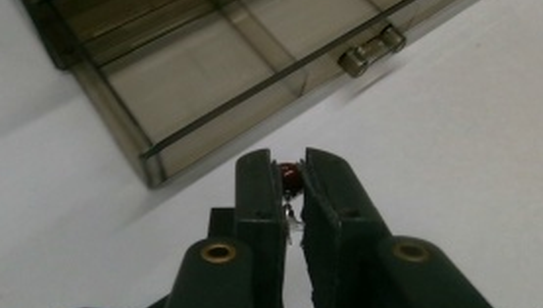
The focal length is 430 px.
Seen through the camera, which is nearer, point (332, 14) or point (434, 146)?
point (434, 146)

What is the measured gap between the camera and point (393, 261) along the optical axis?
6.8 centimetres

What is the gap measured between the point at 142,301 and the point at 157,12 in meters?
0.140

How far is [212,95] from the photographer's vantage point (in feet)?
0.638

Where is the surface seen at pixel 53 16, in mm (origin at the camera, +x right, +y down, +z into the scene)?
(-90, -57, 171)

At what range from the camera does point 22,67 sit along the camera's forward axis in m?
0.192

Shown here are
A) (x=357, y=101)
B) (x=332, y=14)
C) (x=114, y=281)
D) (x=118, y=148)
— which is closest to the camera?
(x=114, y=281)

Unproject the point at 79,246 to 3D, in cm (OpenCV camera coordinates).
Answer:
(-7.3, 3.5, 15.6)

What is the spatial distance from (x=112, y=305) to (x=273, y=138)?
3.67 inches

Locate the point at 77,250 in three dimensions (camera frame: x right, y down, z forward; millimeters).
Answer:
(-74, 36, 156)

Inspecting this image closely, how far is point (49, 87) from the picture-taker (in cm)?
18.8

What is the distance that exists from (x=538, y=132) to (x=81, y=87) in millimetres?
212

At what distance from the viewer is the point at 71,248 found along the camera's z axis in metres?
0.156

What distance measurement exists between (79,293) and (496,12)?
0.249 metres

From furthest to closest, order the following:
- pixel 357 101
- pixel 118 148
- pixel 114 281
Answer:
pixel 357 101, pixel 118 148, pixel 114 281

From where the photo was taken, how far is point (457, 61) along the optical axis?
0.221m

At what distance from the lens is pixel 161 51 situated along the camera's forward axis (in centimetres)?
20.3

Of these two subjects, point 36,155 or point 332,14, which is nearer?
point 36,155

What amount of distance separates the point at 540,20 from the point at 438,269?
232 millimetres

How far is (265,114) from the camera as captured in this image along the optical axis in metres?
0.186

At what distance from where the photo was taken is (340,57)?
0.191 meters

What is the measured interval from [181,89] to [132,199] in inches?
2.23
